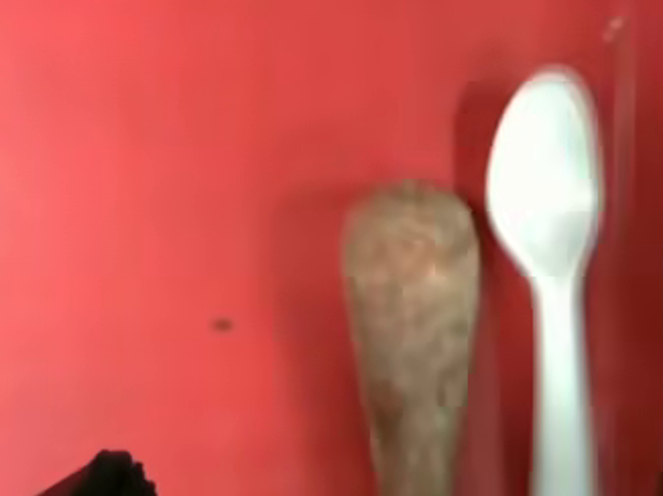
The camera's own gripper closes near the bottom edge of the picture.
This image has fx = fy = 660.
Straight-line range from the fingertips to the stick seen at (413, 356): 6.7 cm.
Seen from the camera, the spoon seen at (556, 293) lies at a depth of 18.6 cm.
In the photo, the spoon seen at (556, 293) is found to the right of the gripper.
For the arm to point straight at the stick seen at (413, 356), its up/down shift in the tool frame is 2.1 cm down.
